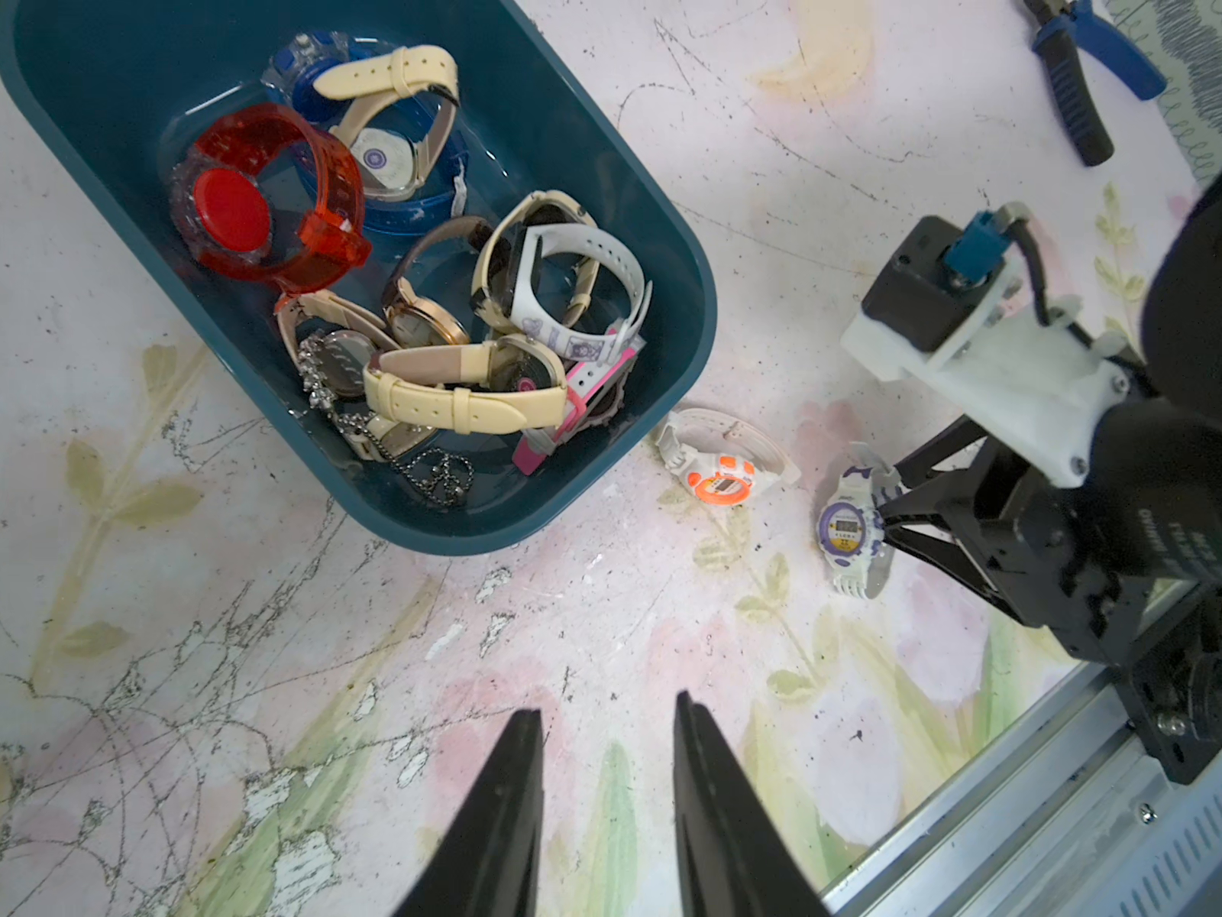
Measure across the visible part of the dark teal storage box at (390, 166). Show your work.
Physical size ≈ 16.4 cm
Opposite edges: (193, 326), (544, 42)
Size in pixels = √((544 - 193)² + (326 - 42)²) = 452 px
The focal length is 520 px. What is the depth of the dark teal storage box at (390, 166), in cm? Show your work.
Depth = focal length × physical size / size in pixels = 520 × 16.4 / 452 = 18.9 cm
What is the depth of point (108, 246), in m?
0.21
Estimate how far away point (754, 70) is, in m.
0.33
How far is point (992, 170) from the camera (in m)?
0.37
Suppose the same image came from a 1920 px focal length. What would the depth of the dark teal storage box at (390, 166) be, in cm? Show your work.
Depth = focal length × physical size / size in pixels = 1920 × 16.4 / 452 = 69.7 cm
